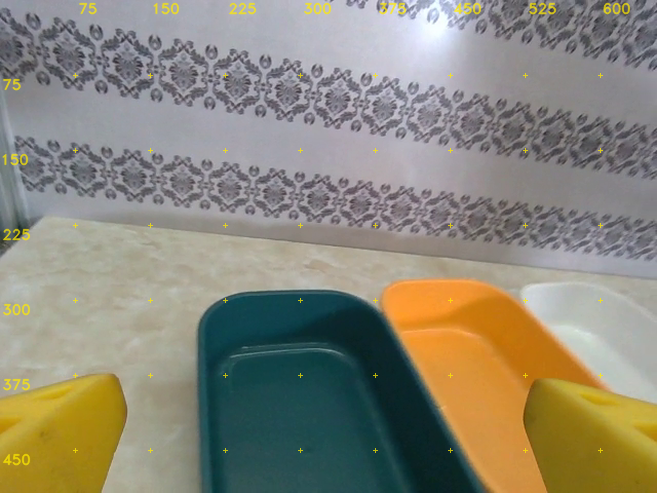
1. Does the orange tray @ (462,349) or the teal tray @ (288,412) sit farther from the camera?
the orange tray
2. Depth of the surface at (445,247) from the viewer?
approximately 0.613 m
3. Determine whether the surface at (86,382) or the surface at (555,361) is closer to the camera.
the surface at (86,382)
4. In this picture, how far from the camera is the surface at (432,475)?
approximately 0.280 m
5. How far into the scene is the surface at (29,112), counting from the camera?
approximately 0.458 m
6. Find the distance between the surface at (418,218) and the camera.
approximately 0.583 m
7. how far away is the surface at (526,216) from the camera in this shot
approximately 0.600 m
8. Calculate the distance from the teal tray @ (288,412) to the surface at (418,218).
approximately 0.348 m
